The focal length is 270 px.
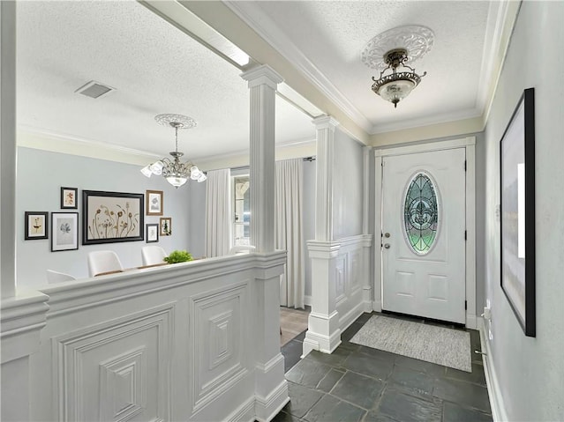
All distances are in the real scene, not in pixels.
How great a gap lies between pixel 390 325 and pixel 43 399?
10.6 ft

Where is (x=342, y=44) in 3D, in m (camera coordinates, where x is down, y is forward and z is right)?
(-1.19, 1.96, 0.43)

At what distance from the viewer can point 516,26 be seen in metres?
1.32

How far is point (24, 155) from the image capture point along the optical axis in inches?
142

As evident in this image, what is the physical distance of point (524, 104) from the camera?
3.33 ft

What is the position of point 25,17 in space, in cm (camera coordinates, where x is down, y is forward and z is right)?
(-114, 162, -151)

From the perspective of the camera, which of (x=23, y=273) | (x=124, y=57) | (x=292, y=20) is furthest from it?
(x=23, y=273)

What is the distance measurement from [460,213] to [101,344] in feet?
11.9

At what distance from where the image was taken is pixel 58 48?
6.37 ft

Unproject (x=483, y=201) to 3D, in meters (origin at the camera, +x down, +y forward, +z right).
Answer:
(-0.11, 3.14, 2.30)

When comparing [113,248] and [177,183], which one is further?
[113,248]

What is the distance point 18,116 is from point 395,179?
467 centimetres

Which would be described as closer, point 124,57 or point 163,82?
point 124,57

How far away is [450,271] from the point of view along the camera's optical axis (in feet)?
10.8

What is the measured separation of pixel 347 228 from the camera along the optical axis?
3.32 m

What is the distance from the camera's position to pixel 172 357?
4.46 feet

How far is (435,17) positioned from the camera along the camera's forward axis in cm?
170

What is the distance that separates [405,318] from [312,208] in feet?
6.55

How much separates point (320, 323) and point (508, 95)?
2334mm

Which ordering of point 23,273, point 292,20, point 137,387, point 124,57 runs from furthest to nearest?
point 23,273 → point 124,57 → point 292,20 → point 137,387

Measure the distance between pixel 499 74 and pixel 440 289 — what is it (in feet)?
8.01

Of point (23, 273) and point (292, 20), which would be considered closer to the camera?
point (292, 20)

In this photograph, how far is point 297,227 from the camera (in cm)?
440
